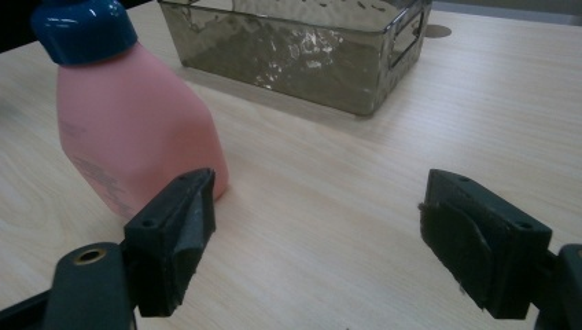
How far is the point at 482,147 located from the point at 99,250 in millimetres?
257

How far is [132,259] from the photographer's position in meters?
0.065

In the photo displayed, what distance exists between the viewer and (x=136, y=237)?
6.4 cm

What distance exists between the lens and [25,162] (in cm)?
26.1

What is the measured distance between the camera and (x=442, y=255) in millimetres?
87

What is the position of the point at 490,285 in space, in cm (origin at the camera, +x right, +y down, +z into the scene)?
(4.7, 2.8, 7.0)

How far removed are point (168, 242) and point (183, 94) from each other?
112 mm

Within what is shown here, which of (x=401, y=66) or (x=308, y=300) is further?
(x=401, y=66)

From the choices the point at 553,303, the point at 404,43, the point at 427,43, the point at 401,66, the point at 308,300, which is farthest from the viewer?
the point at 427,43

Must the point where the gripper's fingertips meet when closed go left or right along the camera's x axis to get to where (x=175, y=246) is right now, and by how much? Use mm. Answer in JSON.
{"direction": "left", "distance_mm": 36}

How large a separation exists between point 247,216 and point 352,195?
73 mm

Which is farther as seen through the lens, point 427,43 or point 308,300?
point 427,43

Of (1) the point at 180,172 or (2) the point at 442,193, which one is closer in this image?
(2) the point at 442,193

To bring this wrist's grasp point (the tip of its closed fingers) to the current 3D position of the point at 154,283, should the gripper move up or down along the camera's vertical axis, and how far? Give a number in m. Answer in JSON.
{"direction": "down", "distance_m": 0.020}

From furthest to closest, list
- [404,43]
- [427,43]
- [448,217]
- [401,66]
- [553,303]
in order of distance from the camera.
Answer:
[427,43] → [401,66] → [404,43] → [448,217] → [553,303]

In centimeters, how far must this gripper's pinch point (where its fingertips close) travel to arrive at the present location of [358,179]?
11.3

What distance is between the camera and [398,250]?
0.571 feet

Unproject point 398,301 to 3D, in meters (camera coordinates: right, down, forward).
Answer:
(0.056, 0.071, 0.153)

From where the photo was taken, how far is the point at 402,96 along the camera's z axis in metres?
0.292

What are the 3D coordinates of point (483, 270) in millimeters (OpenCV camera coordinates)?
(46, 25, 71)

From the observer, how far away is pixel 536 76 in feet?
0.986

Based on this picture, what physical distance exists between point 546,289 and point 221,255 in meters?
0.155

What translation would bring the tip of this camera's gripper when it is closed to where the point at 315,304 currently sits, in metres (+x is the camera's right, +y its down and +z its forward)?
(0.004, 0.066, 0.043)

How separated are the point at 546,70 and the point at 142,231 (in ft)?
1.310

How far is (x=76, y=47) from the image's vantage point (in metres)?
0.124

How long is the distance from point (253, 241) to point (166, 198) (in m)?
0.117

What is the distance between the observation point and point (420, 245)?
0.175 m
